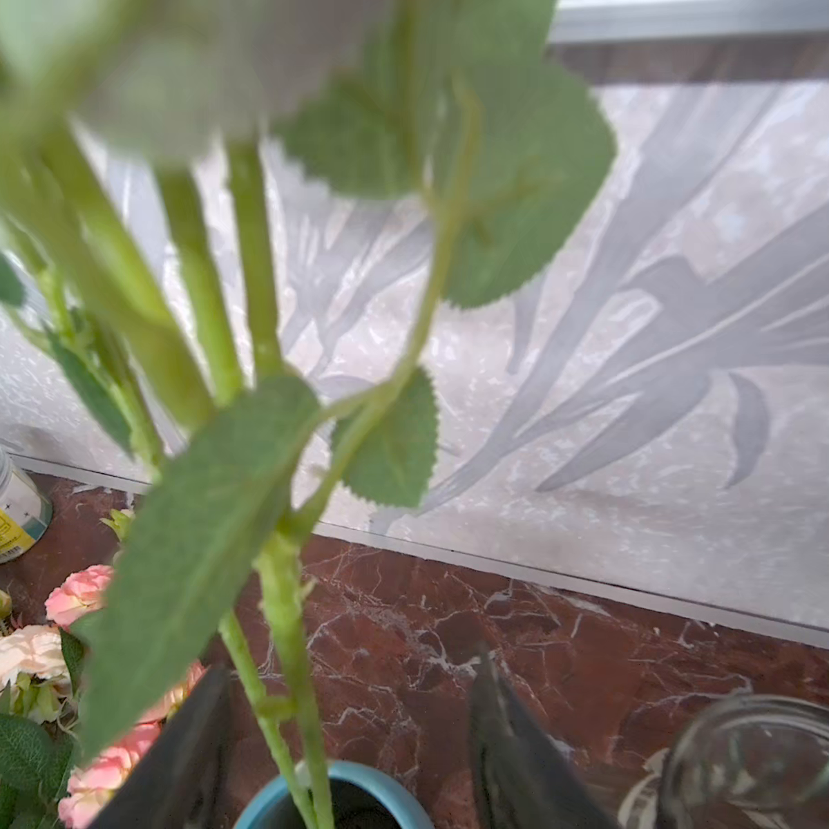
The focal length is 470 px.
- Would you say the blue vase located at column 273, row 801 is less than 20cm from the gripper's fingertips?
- yes
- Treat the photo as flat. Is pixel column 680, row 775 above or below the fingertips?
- below
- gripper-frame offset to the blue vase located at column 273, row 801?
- 2.6cm left; 9.1cm down; 2.4cm forward
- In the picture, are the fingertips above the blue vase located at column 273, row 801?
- yes
